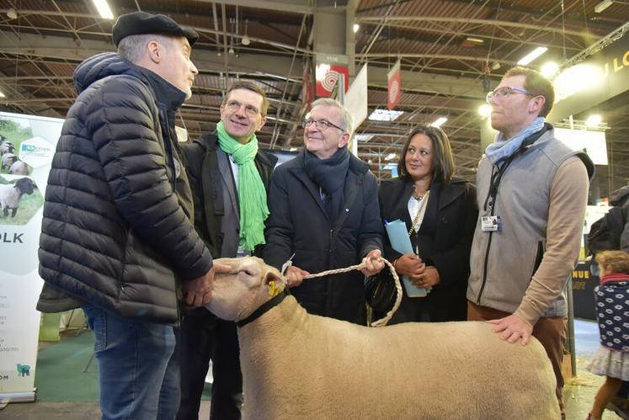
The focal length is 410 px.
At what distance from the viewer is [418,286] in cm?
226

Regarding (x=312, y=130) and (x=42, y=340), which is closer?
(x=312, y=130)

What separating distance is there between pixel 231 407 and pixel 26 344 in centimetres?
303

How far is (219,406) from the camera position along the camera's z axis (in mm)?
2205

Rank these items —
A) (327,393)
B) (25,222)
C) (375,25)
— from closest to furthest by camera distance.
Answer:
(327,393) → (25,222) → (375,25)

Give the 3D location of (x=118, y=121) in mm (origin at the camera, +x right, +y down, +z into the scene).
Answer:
(-632, -285, 1311)

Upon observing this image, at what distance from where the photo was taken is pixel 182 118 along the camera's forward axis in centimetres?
1543

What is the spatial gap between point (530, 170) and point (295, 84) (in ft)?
38.2

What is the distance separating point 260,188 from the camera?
2.23 m

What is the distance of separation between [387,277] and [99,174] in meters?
1.47

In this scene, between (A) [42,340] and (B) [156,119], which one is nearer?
(B) [156,119]

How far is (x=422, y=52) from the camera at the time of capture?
440 inches

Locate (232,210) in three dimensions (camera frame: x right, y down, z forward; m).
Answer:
(-0.43, 0.00, 2.16)

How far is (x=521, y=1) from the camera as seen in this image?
8.94 m

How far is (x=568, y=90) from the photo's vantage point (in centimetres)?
649

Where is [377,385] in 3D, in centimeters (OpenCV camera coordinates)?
(24, 67, 155)

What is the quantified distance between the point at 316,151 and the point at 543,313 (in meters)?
1.35

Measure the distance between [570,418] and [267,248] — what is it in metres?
3.38

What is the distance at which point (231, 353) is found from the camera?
7.18 ft

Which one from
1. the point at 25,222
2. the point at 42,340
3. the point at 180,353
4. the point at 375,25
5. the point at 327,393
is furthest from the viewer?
the point at 375,25

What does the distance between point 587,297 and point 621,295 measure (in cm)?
664

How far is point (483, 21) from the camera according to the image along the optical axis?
364 inches

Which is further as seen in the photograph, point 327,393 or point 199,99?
point 199,99
